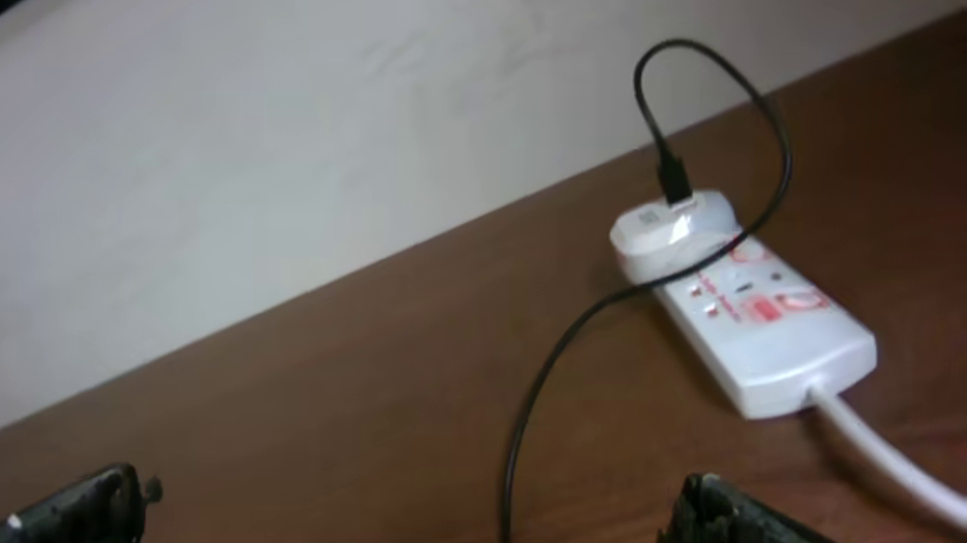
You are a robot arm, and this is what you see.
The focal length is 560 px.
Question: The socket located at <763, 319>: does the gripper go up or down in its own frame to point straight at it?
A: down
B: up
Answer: A: down

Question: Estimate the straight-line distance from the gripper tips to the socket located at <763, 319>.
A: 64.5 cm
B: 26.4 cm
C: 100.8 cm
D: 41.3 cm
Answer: B: 26.4 cm

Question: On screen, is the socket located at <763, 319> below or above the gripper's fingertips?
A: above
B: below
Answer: A: above

